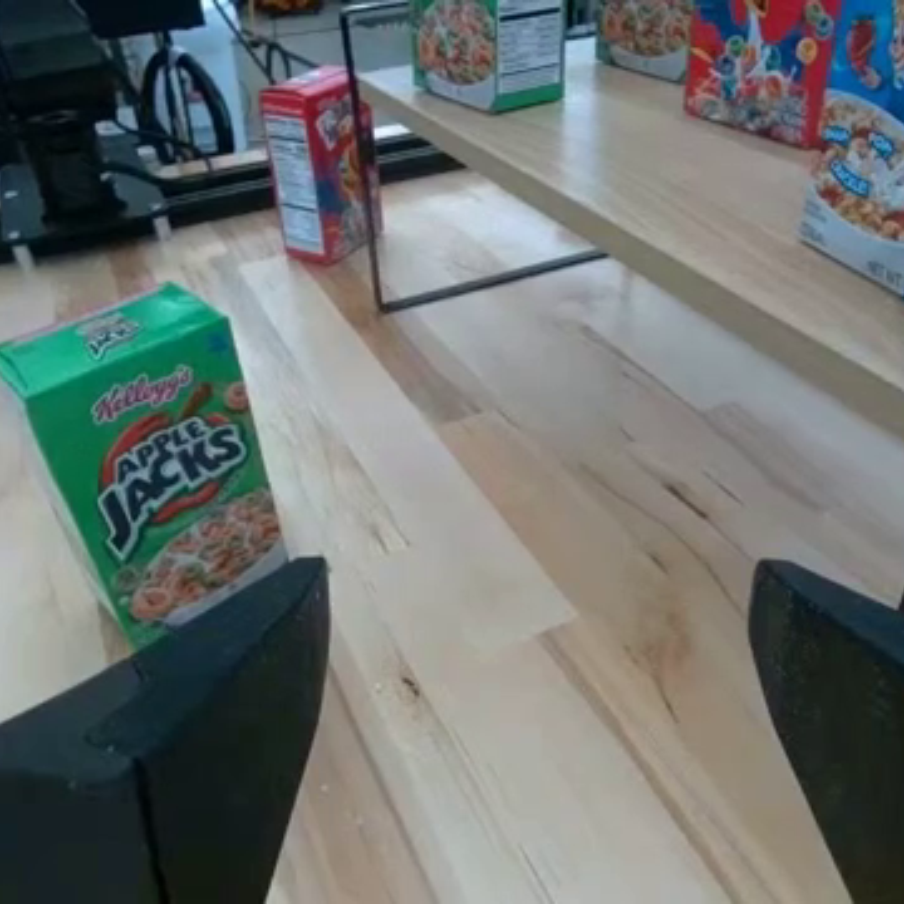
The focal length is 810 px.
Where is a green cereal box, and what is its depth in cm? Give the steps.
Location: (121, 377)
Opposite edges: (56, 501), (250, 413)
Size in pixels = √((250 - 56)² + (501 - 413)²) = 213 px
True size ≈ 7.3 cm
Distance = focal length · true size / size in pixels = 810 · 7.3 / 213 = 27.8 cm
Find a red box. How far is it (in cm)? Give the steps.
Location: (317, 166)
Opposite edges: (309, 74), (337, 260)
Size in pixels = √((337 - 309)² + (260 - 74)²) = 188 px
True size ≈ 12.8 cm
Distance = focal length · true size / size in pixels = 810 · 12.8 / 188 = 55.1 cm
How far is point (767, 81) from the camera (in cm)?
31.8
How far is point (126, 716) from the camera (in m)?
0.06
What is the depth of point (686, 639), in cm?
31.5
